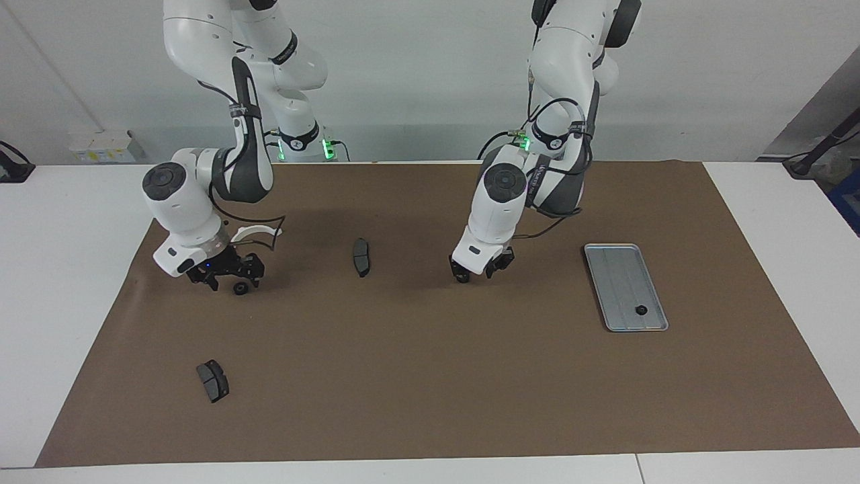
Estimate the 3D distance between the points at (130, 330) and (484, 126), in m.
1.56
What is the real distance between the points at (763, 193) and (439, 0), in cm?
121.4
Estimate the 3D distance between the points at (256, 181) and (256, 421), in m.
0.47
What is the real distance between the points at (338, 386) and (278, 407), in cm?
12.3
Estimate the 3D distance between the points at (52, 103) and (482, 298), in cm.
196.9
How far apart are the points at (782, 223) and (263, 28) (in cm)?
144.1
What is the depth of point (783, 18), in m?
1.56
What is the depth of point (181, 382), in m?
0.85
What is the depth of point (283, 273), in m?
1.01
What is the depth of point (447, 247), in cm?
107.1
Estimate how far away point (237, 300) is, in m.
0.96
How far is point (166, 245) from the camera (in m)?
0.76
